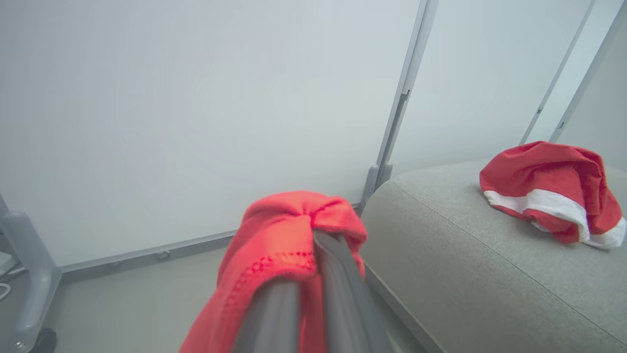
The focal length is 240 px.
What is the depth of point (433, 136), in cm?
97.7
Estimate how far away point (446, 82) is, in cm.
85.4
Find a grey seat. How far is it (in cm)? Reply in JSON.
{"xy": [503, 290], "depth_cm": 35.0}
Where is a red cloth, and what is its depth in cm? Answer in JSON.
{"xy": [542, 179], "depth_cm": 37.7}
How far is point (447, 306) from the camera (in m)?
0.425
